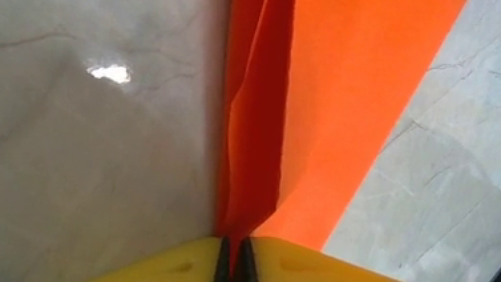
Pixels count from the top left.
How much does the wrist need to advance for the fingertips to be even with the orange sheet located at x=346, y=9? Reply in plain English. 0.8 inches in the pointing direction.
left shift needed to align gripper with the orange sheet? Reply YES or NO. NO
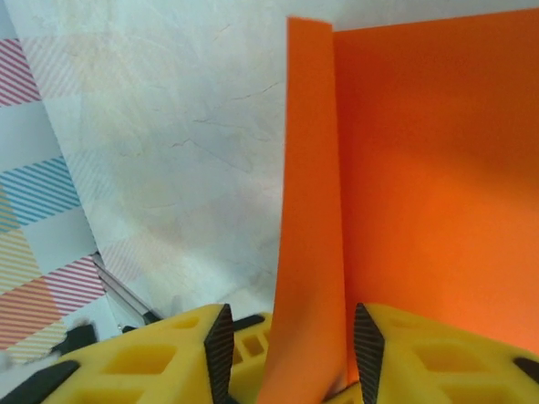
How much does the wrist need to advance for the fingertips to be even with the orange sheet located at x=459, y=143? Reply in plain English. 1.7 inches in the pointing direction.
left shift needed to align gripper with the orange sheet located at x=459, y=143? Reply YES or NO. NO
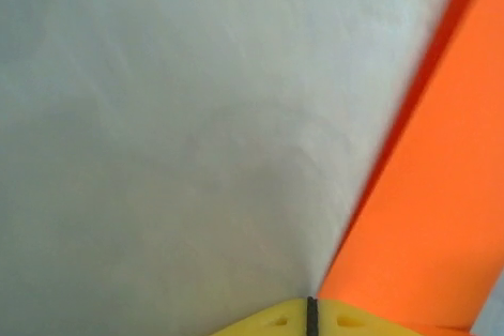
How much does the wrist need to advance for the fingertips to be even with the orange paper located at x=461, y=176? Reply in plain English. 1.5 inches in the pointing direction.
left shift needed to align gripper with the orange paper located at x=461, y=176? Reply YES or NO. NO
